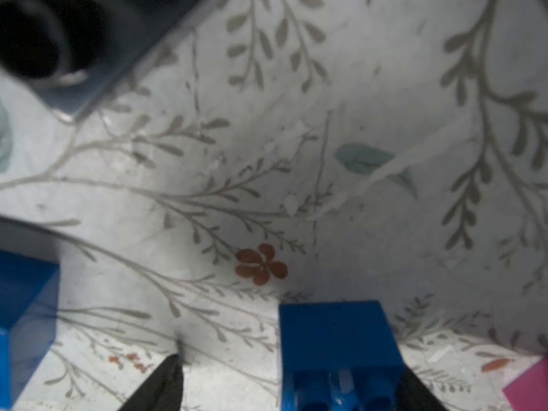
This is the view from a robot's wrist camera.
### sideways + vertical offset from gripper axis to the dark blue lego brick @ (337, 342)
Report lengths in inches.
right: 0.5 inches; up: 0.9 inches

